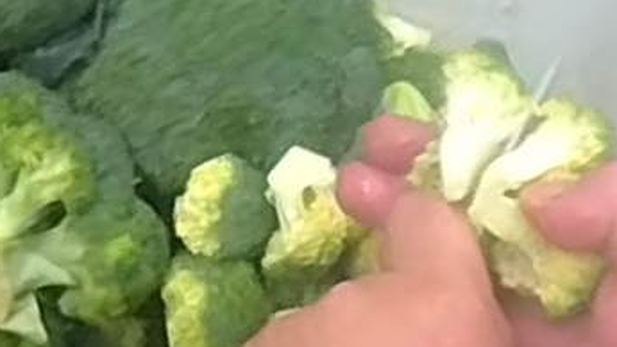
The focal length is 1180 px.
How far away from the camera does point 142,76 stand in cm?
42.2

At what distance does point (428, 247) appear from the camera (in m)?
0.321

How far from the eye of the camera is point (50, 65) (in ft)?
1.467

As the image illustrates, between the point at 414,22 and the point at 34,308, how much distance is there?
22.1 cm

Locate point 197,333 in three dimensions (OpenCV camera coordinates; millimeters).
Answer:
(-39, 57, 421)

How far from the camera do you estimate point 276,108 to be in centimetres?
43.6

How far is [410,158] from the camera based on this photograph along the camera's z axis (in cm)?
37.8

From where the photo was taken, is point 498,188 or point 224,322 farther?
point 224,322

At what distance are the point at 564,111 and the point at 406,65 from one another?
0.587 feet

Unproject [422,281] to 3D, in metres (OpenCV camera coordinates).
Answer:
(0.030, 0.028, 0.310)

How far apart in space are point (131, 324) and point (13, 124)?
12.0 centimetres

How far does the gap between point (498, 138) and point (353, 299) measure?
0.221ft

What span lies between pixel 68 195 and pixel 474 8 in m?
0.223

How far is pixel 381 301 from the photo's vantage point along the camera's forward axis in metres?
0.307

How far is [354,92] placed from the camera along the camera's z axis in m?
0.467

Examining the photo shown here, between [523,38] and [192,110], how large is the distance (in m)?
0.172

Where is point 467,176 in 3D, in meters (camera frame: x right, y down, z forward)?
(0.045, 0.001, 0.335)

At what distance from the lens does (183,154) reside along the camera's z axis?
1.409 feet

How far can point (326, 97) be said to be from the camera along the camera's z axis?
45.0 centimetres
